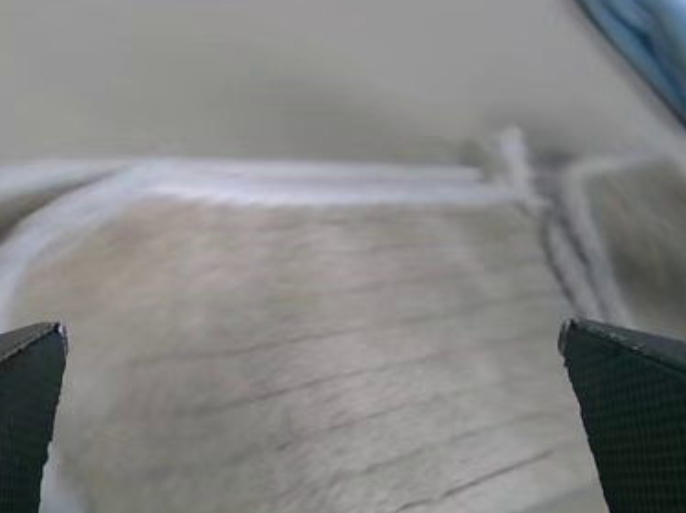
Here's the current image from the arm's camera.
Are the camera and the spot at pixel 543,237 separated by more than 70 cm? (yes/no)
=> No
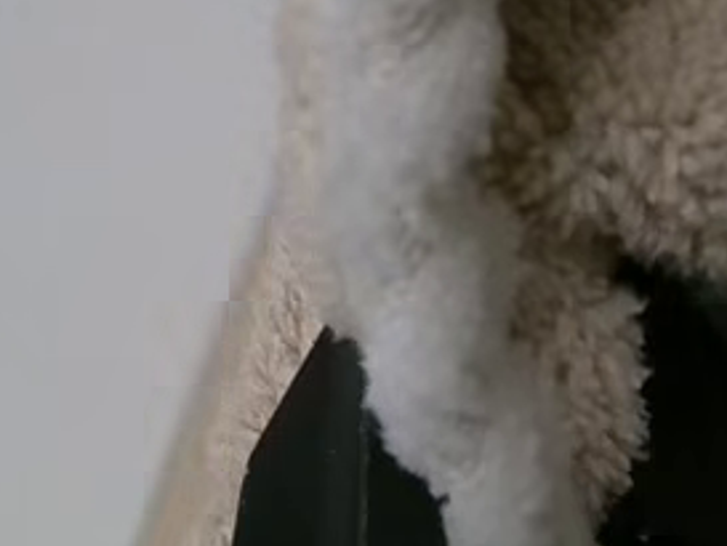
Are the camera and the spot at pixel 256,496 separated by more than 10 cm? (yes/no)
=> No
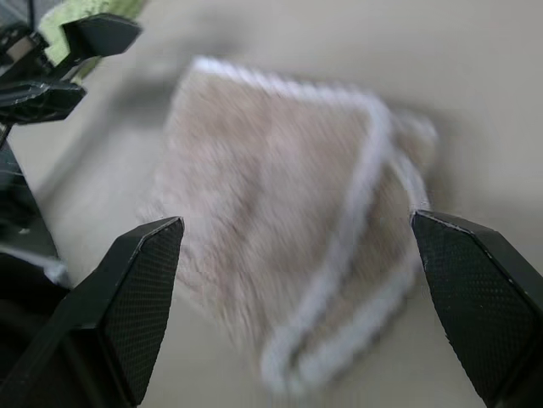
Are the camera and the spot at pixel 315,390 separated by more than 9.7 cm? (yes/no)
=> Yes
